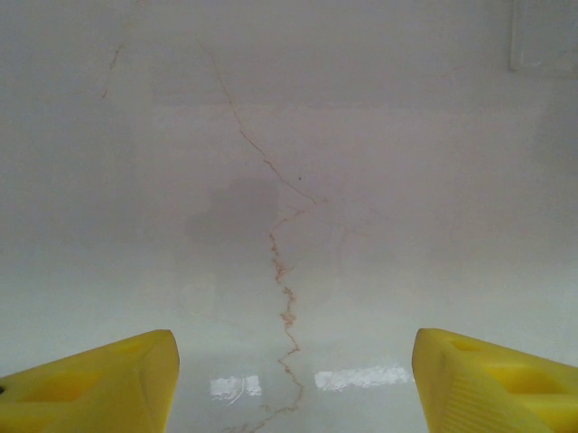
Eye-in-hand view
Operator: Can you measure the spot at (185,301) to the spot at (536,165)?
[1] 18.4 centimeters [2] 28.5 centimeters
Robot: [1] 18.4 centimeters
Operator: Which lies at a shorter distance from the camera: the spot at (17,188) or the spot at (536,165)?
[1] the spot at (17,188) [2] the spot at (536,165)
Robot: [1] the spot at (17,188)
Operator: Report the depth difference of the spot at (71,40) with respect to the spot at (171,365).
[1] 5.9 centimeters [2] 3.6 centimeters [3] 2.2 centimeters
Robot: [1] 5.9 centimeters
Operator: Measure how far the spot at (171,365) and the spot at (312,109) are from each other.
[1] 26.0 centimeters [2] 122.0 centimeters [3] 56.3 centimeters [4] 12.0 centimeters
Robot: [4] 12.0 centimeters
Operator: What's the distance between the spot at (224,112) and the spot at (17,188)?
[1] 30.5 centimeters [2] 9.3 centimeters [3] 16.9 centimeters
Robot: [2] 9.3 centimeters
